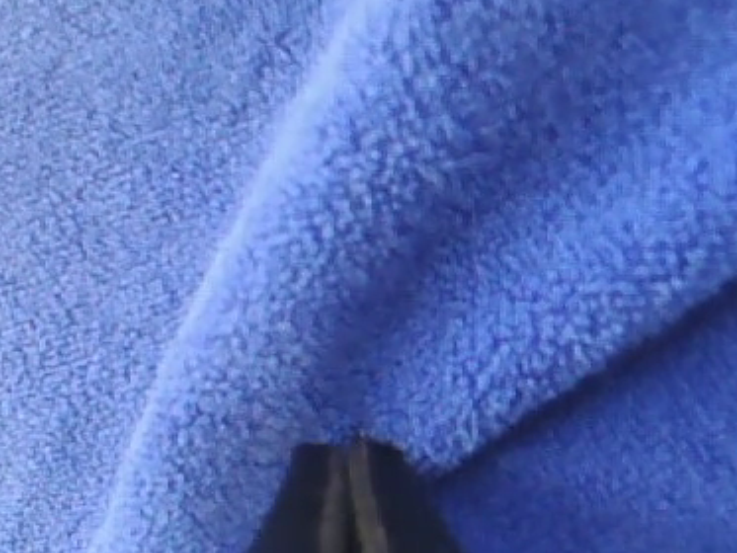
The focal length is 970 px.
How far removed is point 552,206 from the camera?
10.8 cm

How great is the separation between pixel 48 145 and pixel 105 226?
0.015 meters

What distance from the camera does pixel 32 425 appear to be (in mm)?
149

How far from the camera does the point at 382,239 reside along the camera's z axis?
0.366 ft

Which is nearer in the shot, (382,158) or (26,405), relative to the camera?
(382,158)

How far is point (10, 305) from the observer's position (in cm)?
14.7

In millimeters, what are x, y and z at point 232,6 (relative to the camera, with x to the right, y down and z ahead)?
(-18, -35, 127)

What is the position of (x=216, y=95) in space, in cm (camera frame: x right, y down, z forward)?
(-2.0, -2.4, 13.0)

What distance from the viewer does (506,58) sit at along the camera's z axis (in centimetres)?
10.2

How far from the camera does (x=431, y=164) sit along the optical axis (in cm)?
10.7

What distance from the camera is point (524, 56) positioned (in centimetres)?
10.2

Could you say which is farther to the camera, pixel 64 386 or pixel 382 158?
pixel 64 386

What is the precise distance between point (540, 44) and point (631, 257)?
0.079ft

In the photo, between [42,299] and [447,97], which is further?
[42,299]

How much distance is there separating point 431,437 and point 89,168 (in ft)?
0.207

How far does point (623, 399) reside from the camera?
110mm

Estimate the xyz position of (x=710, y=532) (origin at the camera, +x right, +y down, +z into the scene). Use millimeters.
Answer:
(37, 28, 108)

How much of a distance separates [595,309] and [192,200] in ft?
0.192

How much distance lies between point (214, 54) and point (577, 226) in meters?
0.055

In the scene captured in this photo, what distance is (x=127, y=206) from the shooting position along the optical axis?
0.451ft
